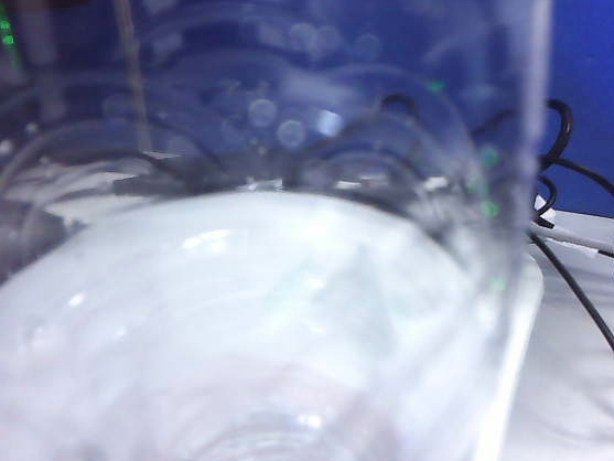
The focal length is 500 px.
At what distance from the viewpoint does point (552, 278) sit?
30.7 cm

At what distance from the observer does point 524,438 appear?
0.22m

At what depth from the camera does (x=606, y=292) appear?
29.3 centimetres

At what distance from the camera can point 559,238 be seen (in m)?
0.34

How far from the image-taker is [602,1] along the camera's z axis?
1.011 ft

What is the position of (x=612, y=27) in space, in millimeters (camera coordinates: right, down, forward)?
(192, -128, 311)

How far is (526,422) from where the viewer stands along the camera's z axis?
0.22m

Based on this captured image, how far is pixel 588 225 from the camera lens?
349mm

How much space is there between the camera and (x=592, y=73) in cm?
32.6

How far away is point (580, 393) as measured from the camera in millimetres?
239

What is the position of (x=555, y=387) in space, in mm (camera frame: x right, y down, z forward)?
(120, 76, 241)
